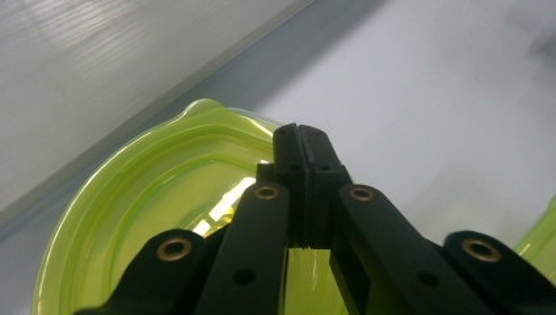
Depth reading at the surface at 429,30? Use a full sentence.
Relative to the camera, the surface at 429,30 sits at a depth of 9.4 inches.
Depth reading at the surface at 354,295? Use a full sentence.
Relative to the camera, the surface at 354,295 sits at a depth of 2.7 inches.
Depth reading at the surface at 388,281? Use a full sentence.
Relative to the camera, the surface at 388,281 sits at a depth of 2.1 inches.
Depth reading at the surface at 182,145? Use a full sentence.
Relative to the camera, the surface at 182,145 sits at a depth of 6.4 inches.
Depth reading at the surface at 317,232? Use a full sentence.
Relative to the camera, the surface at 317,232 sits at a depth of 3.4 inches.
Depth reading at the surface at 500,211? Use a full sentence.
Relative to the camera, the surface at 500,211 sits at a depth of 6.9 inches.
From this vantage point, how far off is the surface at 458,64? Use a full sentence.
The picture puts the surface at 458,64 at a depth of 8.9 inches.
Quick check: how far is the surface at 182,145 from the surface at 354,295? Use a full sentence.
A string stretched from the surface at 182,145 to the surface at 354,295 would measure 4.9 inches.
